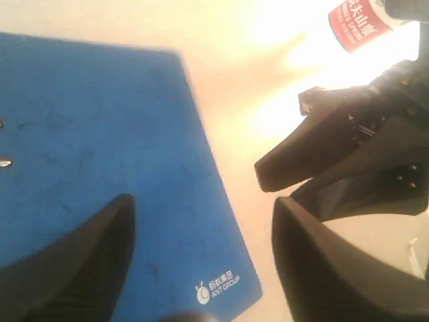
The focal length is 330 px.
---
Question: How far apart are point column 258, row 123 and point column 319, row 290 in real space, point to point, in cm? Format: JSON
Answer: {"result_cm": 23.6}

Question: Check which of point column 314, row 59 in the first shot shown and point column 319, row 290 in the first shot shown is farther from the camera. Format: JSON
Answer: {"result": "point column 314, row 59 in the first shot shown"}

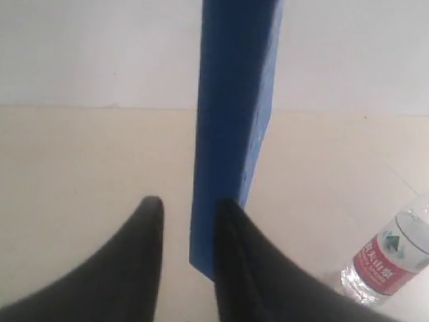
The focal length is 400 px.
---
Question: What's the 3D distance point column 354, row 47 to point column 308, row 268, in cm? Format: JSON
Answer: {"result_cm": 43.9}

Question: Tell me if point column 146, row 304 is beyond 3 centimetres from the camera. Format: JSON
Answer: {"result": true}

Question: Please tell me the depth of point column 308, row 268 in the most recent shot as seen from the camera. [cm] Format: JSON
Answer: {"result_cm": 57.5}

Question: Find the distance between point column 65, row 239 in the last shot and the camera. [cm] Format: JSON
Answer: {"result_cm": 46.2}

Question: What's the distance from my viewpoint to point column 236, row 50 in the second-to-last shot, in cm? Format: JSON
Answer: {"result_cm": 32.9}

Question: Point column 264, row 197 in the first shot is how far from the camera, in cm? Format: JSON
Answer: {"result_cm": 28.2}

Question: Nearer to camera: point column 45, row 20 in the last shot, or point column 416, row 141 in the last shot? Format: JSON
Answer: {"result": "point column 45, row 20 in the last shot"}

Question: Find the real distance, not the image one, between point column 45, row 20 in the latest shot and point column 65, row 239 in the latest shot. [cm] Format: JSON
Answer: {"result_cm": 26.9}

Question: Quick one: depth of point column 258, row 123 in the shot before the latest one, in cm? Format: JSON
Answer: {"result_cm": 31.1}

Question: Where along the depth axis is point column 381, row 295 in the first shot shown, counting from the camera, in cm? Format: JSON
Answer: {"result_cm": 6.0}

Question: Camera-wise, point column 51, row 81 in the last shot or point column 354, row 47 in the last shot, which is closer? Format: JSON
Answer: {"result": "point column 51, row 81 in the last shot"}

